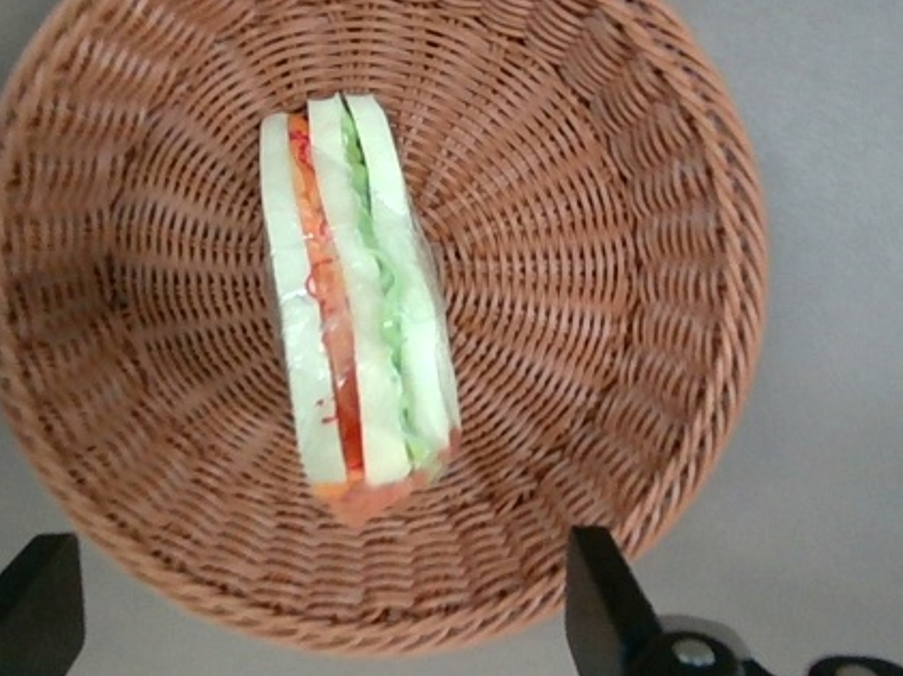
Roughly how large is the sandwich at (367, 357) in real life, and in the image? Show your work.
Physical span ≈ 14.1 cm
Opposite edges: (331, 98), (389, 506)
Span in the image = √((389 − 331)² + (506 − 98)²) = 412 px
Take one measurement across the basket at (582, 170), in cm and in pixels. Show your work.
Physical span ≈ 28.9 cm
Opposite edges: (43, 477), (692, 39)
Span in the image = √((692 − 43)² + (477 − 39)²) = 783 px
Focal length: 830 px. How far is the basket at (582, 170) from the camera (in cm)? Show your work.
Distance from the camera = focal length × physical span ÷ span in the image = 830 × 28.9 ÷ 783 = 30.6 cm
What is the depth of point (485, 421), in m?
0.354
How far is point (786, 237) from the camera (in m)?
0.350
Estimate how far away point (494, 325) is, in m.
0.345
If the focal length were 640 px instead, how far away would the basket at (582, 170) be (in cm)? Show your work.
Distance from the camera = focal length × physical span ÷ span in the image = 640 × 28.9 ÷ 783 = 23.6 cm
